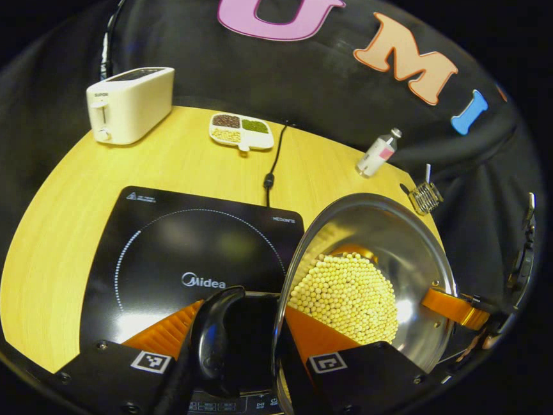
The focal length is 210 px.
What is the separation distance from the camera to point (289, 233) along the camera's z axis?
0.285m

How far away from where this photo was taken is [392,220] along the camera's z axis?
20.2 centimetres

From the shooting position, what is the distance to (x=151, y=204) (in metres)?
0.231

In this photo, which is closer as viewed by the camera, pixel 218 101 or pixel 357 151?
pixel 218 101

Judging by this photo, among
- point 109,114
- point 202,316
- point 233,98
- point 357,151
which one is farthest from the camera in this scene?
point 357,151

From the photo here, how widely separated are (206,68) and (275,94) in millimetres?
220

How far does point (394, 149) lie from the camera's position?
48.3 centimetres

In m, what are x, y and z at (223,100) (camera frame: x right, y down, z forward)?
(-0.144, -0.370, 0.528)

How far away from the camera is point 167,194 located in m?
0.250

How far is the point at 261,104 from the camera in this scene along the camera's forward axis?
1.791 ft

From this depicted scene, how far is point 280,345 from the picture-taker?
90mm

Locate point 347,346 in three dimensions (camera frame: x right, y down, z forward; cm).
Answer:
(4.0, 7.7, 7.6)

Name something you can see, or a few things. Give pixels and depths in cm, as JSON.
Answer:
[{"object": "white toaster", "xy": [130, 105], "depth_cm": 25.9}, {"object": "divided dish", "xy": [241, 130], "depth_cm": 47.4}, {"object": "steel pot", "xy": [381, 228], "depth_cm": 21.0}, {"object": "black induction cooktop", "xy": [176, 242], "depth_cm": 21.6}]

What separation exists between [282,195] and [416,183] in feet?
2.307

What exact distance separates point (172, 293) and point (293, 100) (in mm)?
607

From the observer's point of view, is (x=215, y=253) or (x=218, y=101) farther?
(x=218, y=101)

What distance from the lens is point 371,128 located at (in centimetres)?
59.4

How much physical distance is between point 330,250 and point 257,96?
53.5cm
